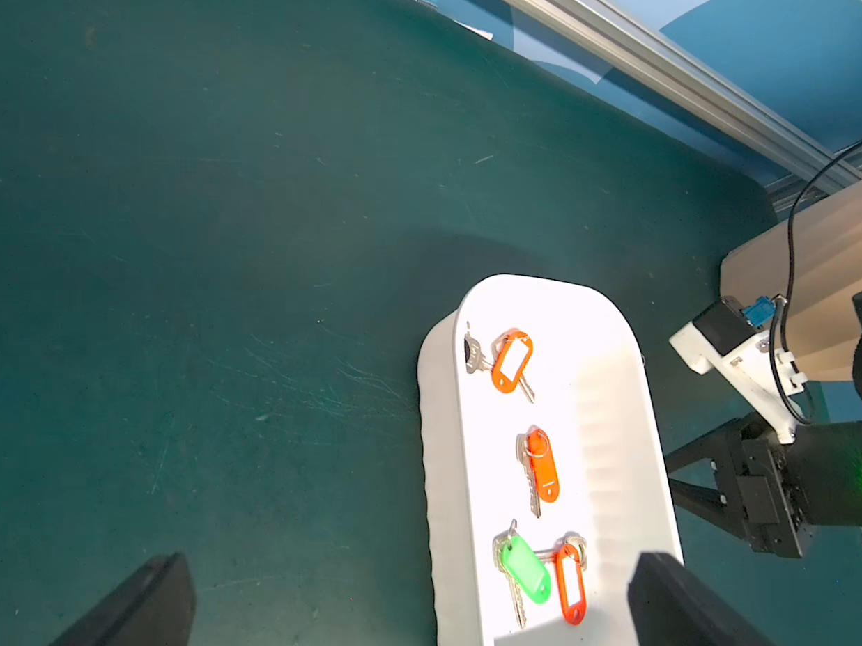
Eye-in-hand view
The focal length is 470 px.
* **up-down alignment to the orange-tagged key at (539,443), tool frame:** down: 16 cm
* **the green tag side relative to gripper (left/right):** right
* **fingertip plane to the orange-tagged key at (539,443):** 18 cm
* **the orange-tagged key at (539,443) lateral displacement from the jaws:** right: 9 cm
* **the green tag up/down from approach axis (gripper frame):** down: 20 cm
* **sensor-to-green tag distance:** 30 cm
